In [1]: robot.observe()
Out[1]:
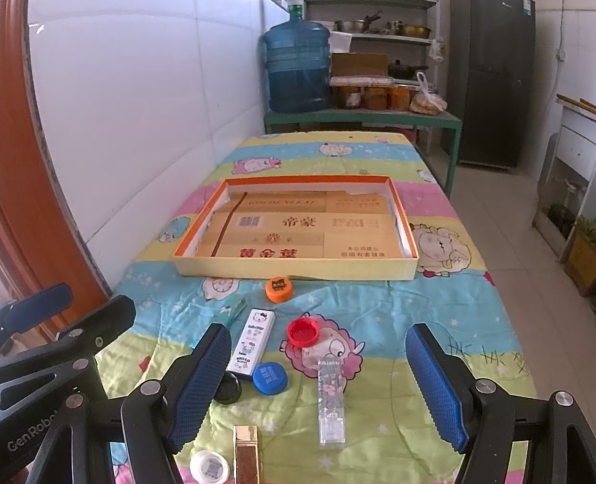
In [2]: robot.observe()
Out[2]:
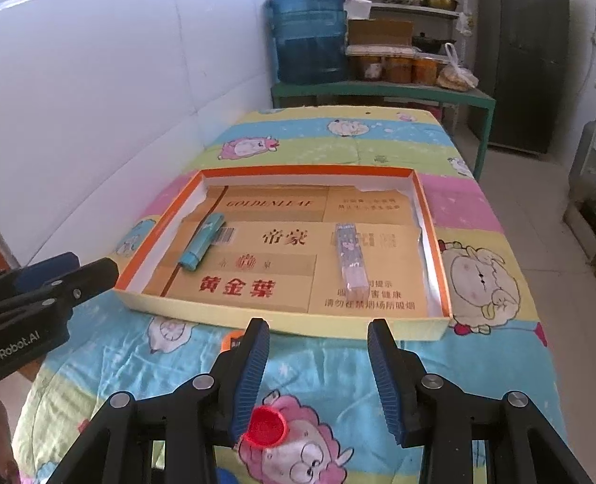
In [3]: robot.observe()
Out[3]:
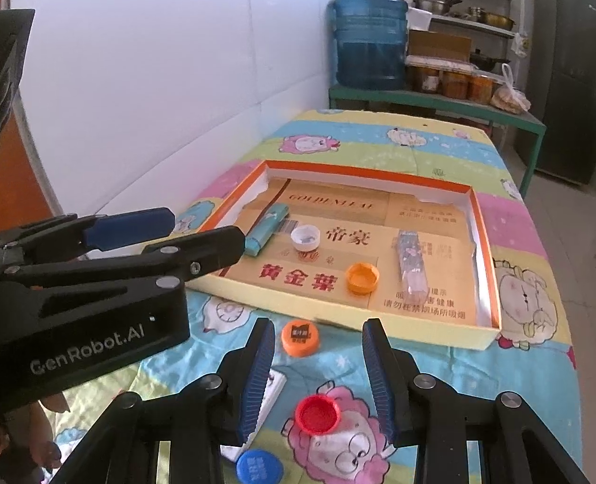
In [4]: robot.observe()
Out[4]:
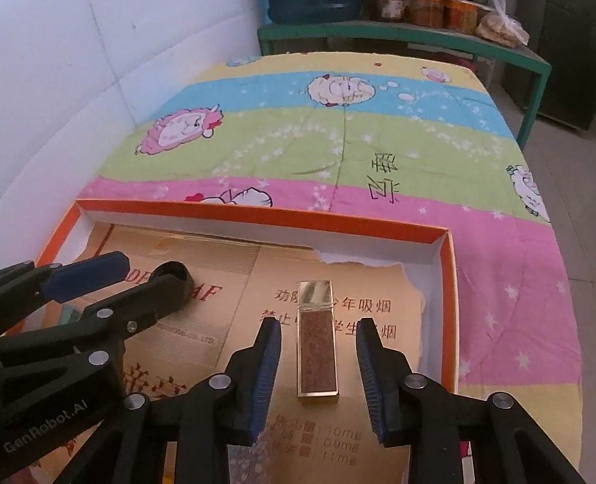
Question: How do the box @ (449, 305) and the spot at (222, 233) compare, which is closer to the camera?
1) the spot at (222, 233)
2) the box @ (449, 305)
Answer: 2)

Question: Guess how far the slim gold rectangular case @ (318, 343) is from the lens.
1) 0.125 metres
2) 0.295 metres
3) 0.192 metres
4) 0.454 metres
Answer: 1)

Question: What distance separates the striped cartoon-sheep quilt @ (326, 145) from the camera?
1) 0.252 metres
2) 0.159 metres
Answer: 1)

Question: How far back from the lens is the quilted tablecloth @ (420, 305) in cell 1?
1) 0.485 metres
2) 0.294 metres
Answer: 2)

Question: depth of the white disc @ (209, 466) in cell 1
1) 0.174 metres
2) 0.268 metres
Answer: 1)

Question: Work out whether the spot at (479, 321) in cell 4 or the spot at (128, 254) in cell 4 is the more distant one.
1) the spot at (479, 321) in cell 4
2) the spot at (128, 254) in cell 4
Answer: 2)

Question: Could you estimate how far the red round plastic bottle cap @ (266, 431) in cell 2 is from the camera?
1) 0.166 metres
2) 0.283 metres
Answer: 1)

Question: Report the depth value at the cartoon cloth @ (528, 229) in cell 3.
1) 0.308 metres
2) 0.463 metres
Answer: 1)

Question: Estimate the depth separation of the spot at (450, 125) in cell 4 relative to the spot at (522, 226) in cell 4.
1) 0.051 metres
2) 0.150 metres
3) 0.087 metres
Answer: 3)

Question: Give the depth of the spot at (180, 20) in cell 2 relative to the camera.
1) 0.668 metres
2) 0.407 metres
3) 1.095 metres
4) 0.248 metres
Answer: 2)

